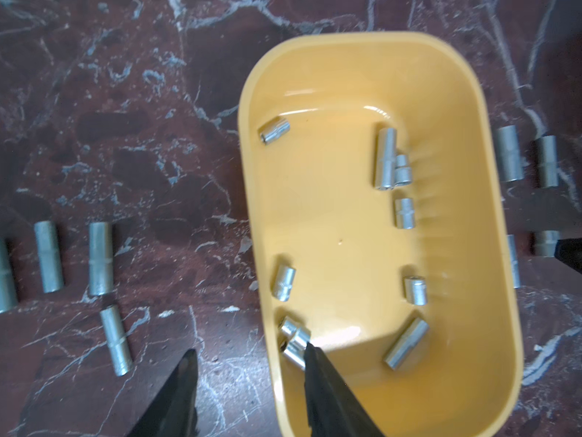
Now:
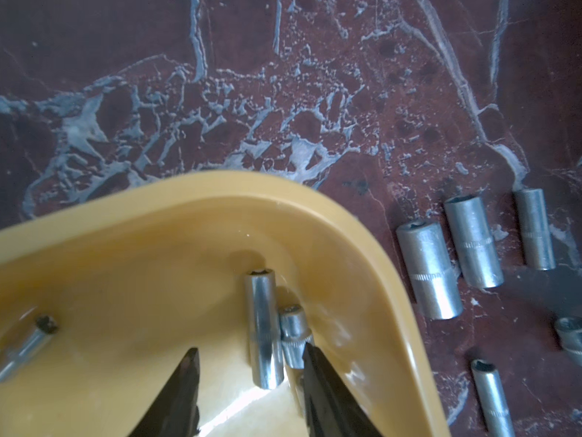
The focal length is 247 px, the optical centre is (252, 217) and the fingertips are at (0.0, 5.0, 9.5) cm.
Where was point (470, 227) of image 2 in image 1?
[506, 142]
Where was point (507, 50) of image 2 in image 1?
[541, 55]
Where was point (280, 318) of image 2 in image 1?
[396, 156]
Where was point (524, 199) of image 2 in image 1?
[541, 143]
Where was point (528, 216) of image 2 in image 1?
[543, 153]
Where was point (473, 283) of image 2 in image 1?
[503, 179]
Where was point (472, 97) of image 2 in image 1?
[516, 77]
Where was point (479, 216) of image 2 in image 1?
[513, 137]
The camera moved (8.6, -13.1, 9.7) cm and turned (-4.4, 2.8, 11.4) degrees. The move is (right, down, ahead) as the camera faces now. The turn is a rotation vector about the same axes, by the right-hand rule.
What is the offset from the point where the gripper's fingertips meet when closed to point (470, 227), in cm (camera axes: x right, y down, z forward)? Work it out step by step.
In image 1: (506, 142)
Lens distortion: small
Corrected for the turn = (506, 142) rotated by (4.4, -2.8, -11.4) degrees = (469, 77)
Shift in y = 77 - 227 = -150 px
Pixels from centre = 77 - 217 = -140 px
Depth = (focal length * move down - pixels from centre * move ahead) / shift = (247 * (-13.1) - (-140) * 9.7) / (-150) = (-3235.7 - (-1358)) / (-150) = -1877.7 / (-150) = 12.5 cm
Right of the camera = (x - centre x) * depth / focal length = (470 - 252) * 12.5 / 247 = 11.0 cm
Down from the camera = (y - centre y) * depth / focal length = (227 - 217) * 12.5 / 247 = 0.5 cm
From the fingertips = (right, down, depth) - fingertips = (11.0, 0.5, 12.5) - (0.0, 5.0, 9.5) = (11.0, -4.5, 3.0) cm
If I closed now, would that point be between the fingertips? no
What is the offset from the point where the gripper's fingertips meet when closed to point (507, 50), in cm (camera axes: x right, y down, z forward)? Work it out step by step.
In image 1: (541, 55)
Lens distortion: small, but non-square pixels can throw off triangulation
Estimated depth: about 15.6 cm
Right of the camera: about 16.2 cm
Down from the camera: about -10.0 cm
From the fingertips = (right, down, depth) - fingertips = (16.2, -10.0, 15.6) - (0.0, 5.0, 9.5) = (16.2, -15.0, 6.1) cm
If I closed now, would that point be between the fingertips? no
